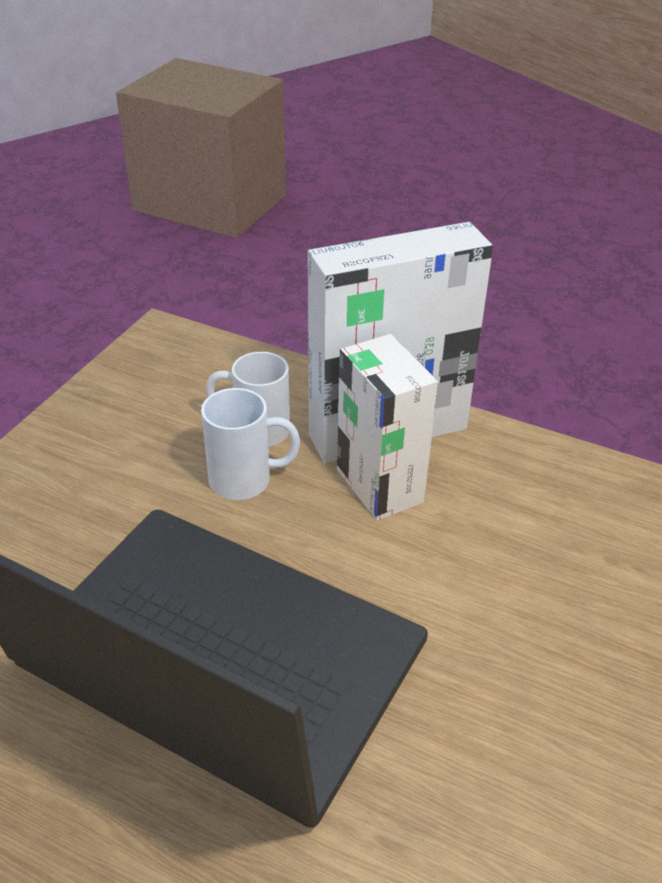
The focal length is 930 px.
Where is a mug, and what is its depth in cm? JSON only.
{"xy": [241, 446], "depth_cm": 103.3}
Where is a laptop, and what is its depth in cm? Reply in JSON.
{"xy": [233, 629], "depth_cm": 93.4}
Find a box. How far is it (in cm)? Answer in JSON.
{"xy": [403, 303], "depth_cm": 101.9}
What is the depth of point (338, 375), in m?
1.05
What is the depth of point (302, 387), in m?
1.25
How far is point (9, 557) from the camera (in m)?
1.02
